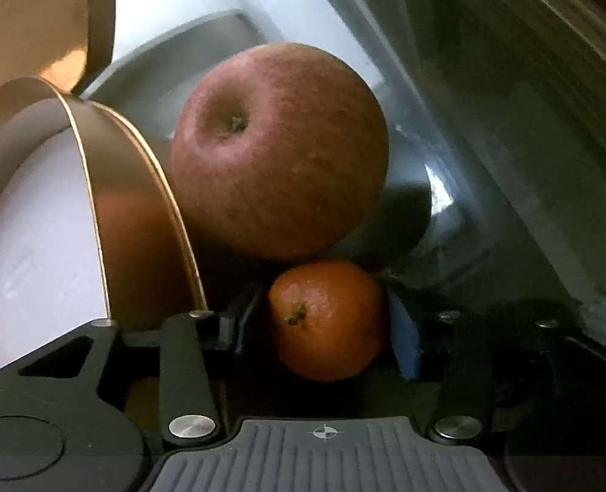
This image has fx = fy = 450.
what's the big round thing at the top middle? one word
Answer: apple
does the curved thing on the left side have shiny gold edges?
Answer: yes, gold edges
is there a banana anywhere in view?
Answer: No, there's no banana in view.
Looking at this photo, what's the depth of point (579, 11)?
Answer: 16.6 centimetres
How far does the camera sit from the red apple at (277, 150)?
Answer: 12.6 centimetres
